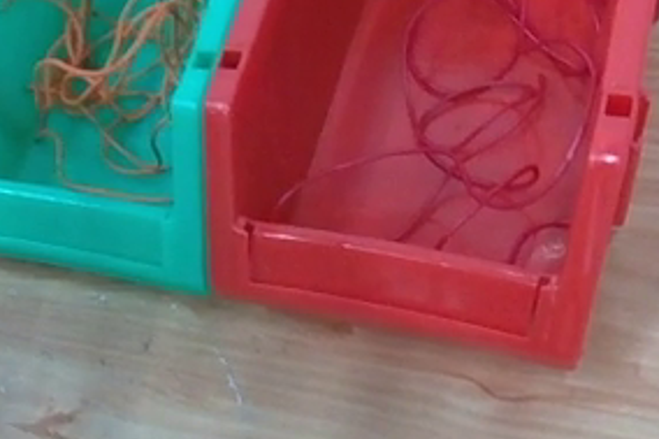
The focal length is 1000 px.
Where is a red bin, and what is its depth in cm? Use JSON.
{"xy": [425, 105], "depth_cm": 36.8}
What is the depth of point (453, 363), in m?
0.33
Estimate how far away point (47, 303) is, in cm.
38.9
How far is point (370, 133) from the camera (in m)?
0.37
